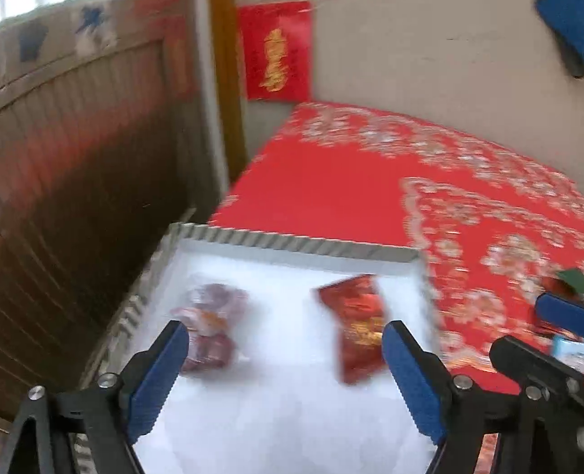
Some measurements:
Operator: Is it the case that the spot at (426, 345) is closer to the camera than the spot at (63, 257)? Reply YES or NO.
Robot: YES
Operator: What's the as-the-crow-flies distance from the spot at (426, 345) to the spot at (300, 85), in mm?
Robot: approx. 608 millimeters
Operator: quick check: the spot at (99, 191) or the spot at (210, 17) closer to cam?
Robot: the spot at (99, 191)
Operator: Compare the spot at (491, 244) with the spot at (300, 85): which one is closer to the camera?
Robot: the spot at (491, 244)
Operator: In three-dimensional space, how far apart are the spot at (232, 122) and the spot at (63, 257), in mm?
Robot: approx. 518 millimeters
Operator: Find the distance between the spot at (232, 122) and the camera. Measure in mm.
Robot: approx. 661 millimeters
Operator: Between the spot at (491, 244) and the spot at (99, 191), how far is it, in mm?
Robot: approx. 554 millimeters
